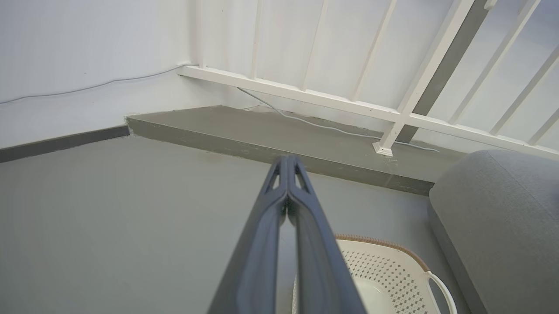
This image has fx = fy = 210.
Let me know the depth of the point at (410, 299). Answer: approximately 449 mm
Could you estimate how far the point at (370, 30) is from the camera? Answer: approximately 869 mm
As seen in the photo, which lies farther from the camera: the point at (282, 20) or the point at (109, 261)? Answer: the point at (282, 20)
